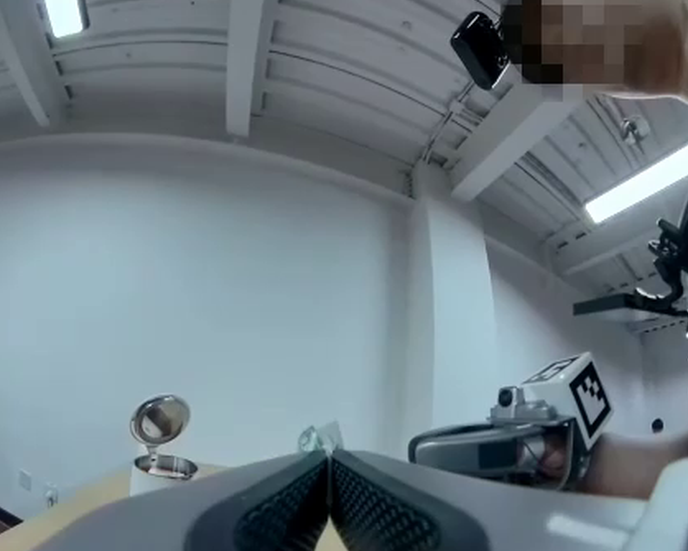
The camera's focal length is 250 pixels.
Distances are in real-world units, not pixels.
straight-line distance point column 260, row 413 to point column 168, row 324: 61.5 centimeters
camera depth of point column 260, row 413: 97.3 centimeters
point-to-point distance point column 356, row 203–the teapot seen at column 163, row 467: 164.5 centimeters
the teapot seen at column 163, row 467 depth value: 30.2 centimeters
